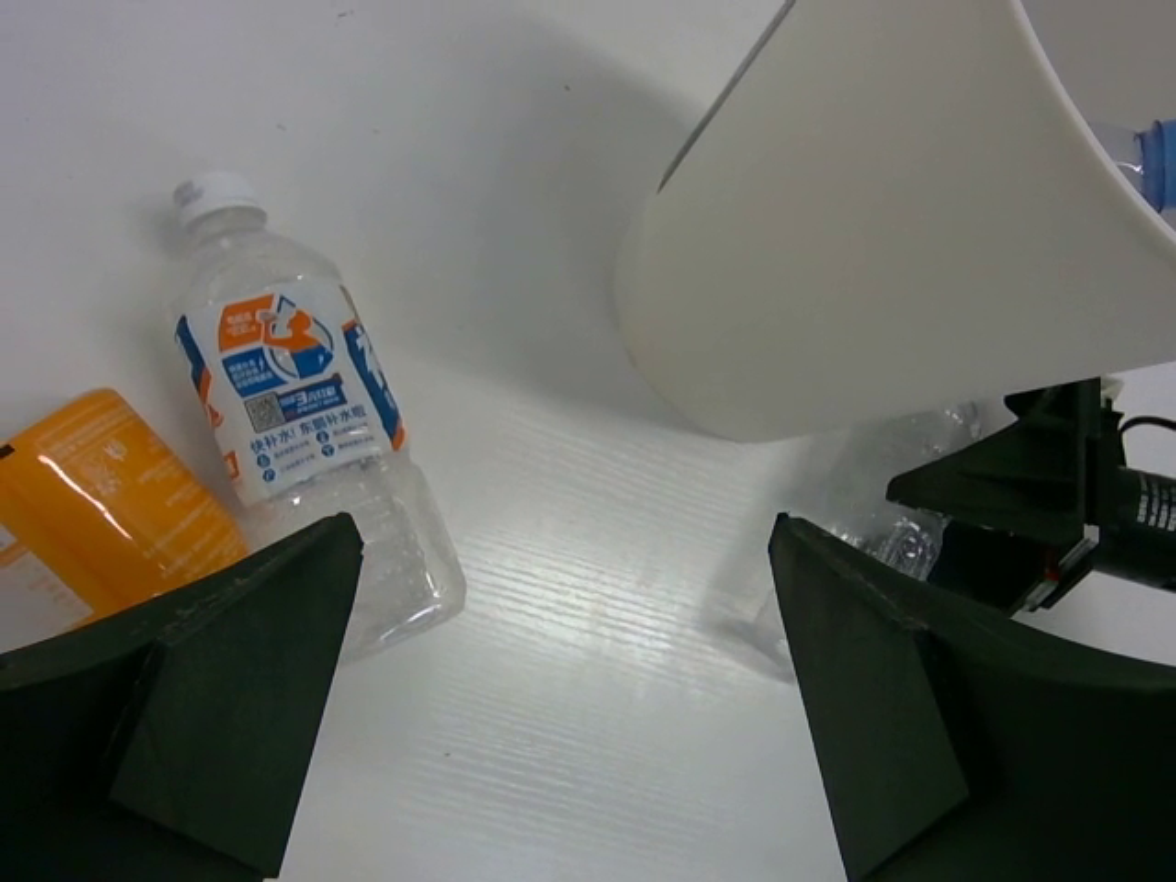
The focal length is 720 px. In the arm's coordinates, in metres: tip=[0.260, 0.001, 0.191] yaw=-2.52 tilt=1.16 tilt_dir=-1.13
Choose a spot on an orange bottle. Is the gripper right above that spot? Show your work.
Orange bottle: pixel (113, 506)
Spot straight below the gripper: (448, 573)
Error right in the image ≈ -0.107 m
Error up in the image ≈ 0.019 m
Image right, in the arm's axes = (cos(yaw), sin(yaw)) = (cos(-2.52), sin(-2.52)) = (-0.813, -0.582)
Image up, in the arm's axes = (-sin(yaw), cos(yaw)) = (0.582, -0.813)
Move = error right × image right + error up × image up = -0.107 × (-0.813, -0.582) + 0.019 × (0.582, -0.813) = (0.098, 0.047) m
Target = tip + move = (0.260, 0.001) + (0.098, 0.047) = (0.358, 0.048) m
Length of the move = √(0.098² + 0.047²) = 0.109 m
Lined up (within 0.02 m)? 0.109 ≥ 0.02, so no
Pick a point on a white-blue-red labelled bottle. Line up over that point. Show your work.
White-blue-red labelled bottle: pixel (294, 395)
Spot straight below the gripper: (448, 573)
Error right in the image ≈ -0.057 m
Error up in the image ≈ 0.061 m
Image right, in the arm's axes = (cos(yaw), sin(yaw)) = (cos(-2.52), sin(-2.52)) = (-0.813, -0.582)
Image up, in the arm's axes = (-sin(yaw), cos(yaw)) = (0.582, -0.813)
Move = error right × image right + error up × image up = -0.057 × (-0.813, -0.582) + 0.061 × (0.582, -0.813) = (0.082, -0.016) m
Target = tip + move = (0.260, 0.001) + (0.082, -0.016) = (0.342, -0.015) m
Length of the move = √(0.082² + (-0.016)²) = 0.084 m
Lined up before the move (within 0.02 m)? 0.084 ≥ 0.02, so no
